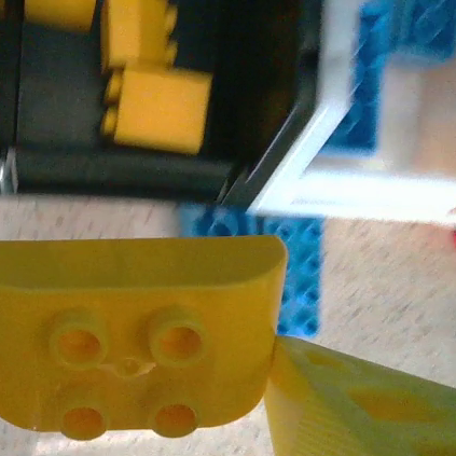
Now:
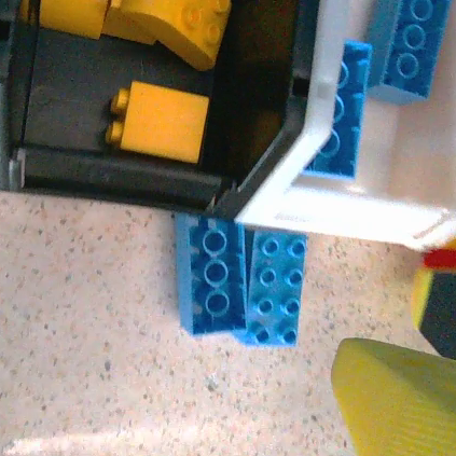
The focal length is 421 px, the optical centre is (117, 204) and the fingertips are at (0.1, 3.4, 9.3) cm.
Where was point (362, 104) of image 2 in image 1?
[382, 70]
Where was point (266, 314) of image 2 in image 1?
[284, 305]
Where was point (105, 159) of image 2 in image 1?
[100, 155]
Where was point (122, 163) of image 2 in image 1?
[119, 158]
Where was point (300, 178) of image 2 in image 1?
[317, 157]
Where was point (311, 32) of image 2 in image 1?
out of view
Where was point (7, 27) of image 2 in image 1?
out of view
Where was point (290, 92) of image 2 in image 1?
[299, 66]
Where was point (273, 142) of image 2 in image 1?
[285, 122]
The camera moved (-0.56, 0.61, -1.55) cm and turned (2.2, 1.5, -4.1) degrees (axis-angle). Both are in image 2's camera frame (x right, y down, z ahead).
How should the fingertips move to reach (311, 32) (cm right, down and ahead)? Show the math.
In image 1: out of view, so can't triangulate
Depth ≈ 16.0 cm
Right of the camera = (x − centre x) × depth ÷ focal length = (311 − 117) × 16.0 ÷ 421 = 7.4 cm
Down from the camera = (y − centre y) × depth ÷ focal length = (32 − 204) × 16.0 ÷ 421 = -6.5 cm
Offset = (right, down, depth) − fingertips = (7.4, -6.5, 16.0) − (0.1, 3.4, 9.3) = (7.3, -9.9, 6.7) cm
Would closing now pinch that exact spot? no
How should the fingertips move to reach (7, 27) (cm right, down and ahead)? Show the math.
In image 1: out of view, so can't triangulate
Depth ≈ 14.4 cm
Right of the camera = (x − centre x) × depth ÷ focal length = (7 − 117) × 14.4 ÷ 421 = -3.8 cm
Down from the camera = (y − centre y) × depth ÷ focal length = (27 − 204) × 14.4 ÷ 421 = -6.1 cm
Offset = (right, down, depth) − fingertips = (-3.8, -6.1, 14.4) − (0.1, 3.4, 9.3) = (-3.9, -9.5, 5.1) cm
Would closing now pinch that exact spot? no
